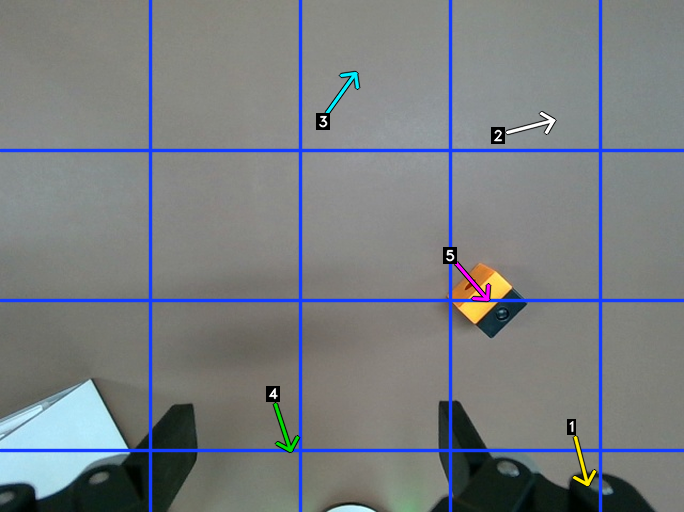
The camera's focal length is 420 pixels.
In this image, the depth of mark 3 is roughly 23.2in.
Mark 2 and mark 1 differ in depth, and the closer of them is mark 1.
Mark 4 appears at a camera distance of 26.9in.
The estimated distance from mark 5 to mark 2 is 11.0in.
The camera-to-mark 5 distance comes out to 22.0in.
